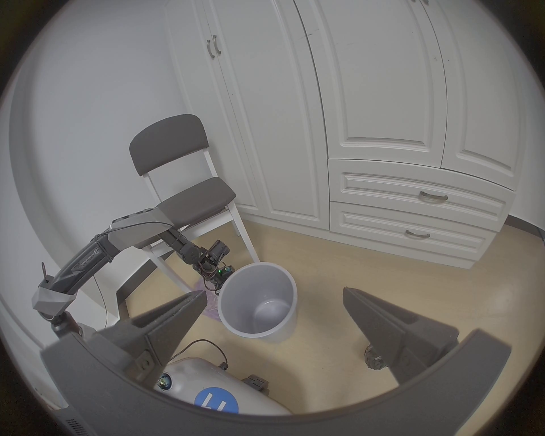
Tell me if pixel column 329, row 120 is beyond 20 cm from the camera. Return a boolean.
True
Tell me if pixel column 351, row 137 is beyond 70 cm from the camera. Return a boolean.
False
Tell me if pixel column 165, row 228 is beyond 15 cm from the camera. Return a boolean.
True
